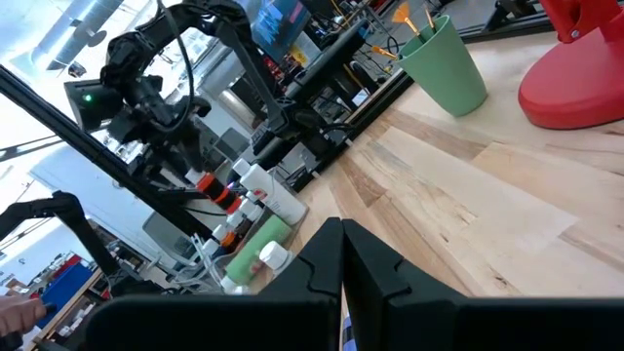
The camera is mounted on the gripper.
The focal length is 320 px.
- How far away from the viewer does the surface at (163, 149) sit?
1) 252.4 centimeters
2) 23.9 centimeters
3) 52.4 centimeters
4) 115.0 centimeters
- 3
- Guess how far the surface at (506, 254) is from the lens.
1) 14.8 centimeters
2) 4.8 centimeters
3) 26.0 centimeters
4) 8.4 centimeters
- 3
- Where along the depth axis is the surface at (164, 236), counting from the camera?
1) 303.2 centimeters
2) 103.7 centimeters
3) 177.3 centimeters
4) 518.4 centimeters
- 1
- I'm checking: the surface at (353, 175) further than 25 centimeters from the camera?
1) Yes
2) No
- 1
